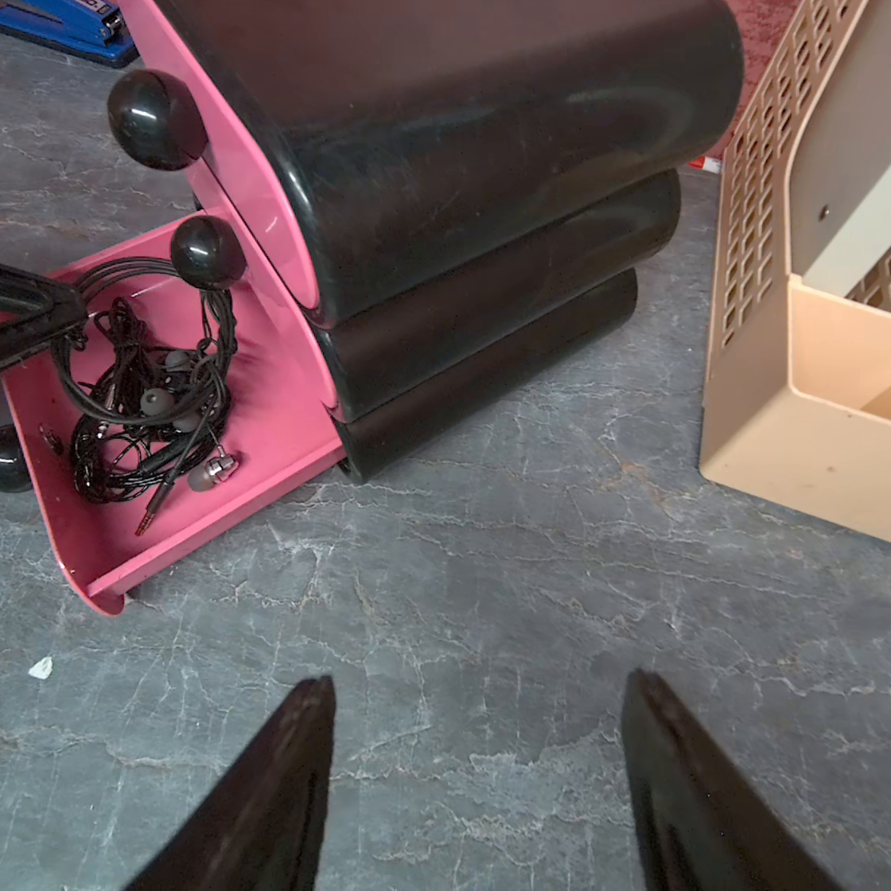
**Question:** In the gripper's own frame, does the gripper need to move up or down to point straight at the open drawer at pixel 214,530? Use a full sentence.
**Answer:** In the end effector's frame, pointing straight at the open drawer at pixel 214,530 requires the gripper to move down.

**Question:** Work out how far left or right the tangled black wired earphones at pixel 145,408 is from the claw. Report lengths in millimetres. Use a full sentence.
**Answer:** The off-center distance of the tangled black wired earphones at pixel 145,408 from the gripper centerline is 163 millimetres left.

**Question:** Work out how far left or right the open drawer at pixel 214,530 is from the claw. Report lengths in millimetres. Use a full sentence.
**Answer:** The off-center distance of the open drawer at pixel 214,530 from the gripper centerline is 117 millimetres left.

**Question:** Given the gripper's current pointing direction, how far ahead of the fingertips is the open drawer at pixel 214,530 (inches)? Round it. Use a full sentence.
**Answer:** To be level with the open drawer at pixel 214,530, the gripper must still advance 5 inches.

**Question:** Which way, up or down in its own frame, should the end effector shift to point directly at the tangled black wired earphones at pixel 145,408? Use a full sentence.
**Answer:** To aim directly at the tangled black wired earphones at pixel 145,408, the end effector must shift, in its own frame, down.

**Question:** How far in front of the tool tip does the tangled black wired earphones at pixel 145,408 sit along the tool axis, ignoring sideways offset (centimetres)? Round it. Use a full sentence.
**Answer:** The fingertips would draw level with the tangled black wired earphones at pixel 145,408 after a forward move of 17 centimetres.

